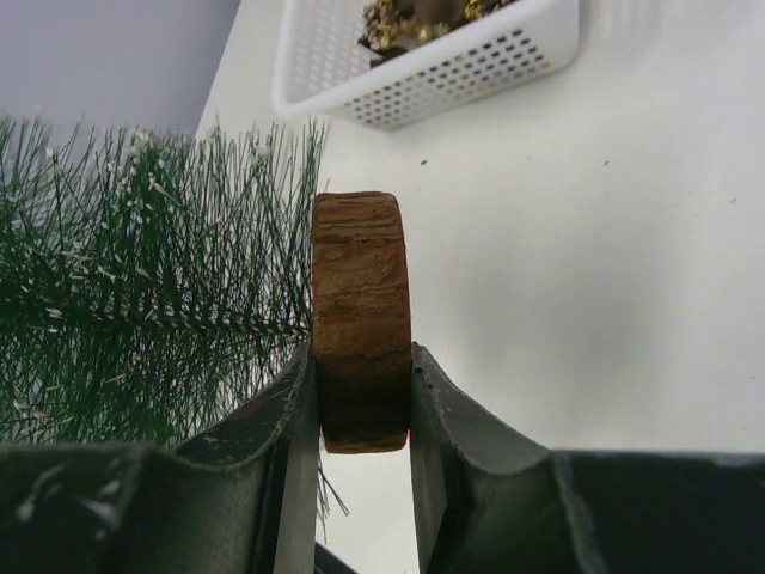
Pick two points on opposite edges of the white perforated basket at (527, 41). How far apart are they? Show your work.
Real span ~ 24.2 cm
Opposite edges: (276, 64), (565, 64)
Span in pixels = 565 - 276 = 289 px
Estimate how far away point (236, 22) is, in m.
0.73
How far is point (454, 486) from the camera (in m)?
0.06
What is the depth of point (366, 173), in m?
0.46
